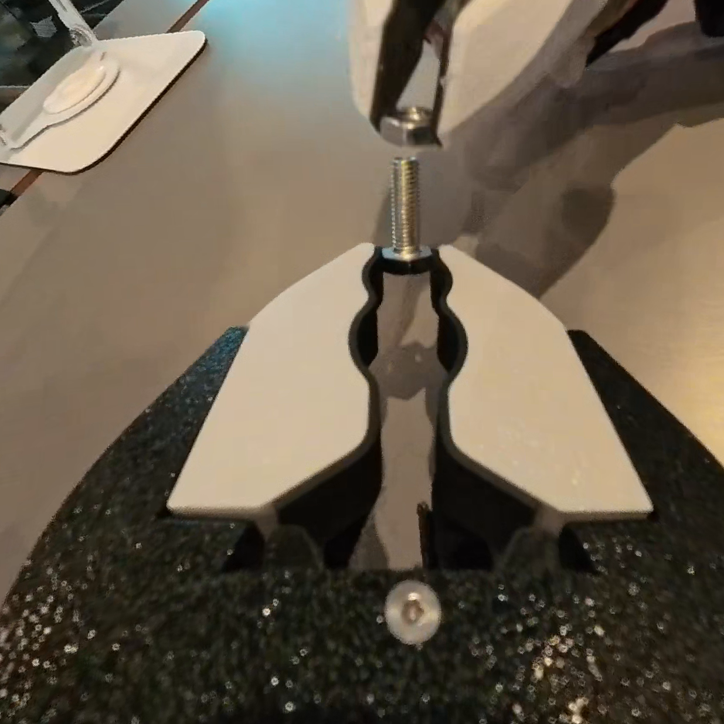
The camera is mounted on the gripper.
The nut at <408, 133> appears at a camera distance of 9.9 cm.
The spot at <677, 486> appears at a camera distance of 6.6 cm.
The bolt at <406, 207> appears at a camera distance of 11.8 cm.
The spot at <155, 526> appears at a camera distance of 6.9 cm.
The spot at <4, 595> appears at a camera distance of 21.3 cm.
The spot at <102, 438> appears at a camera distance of 22.8 cm.
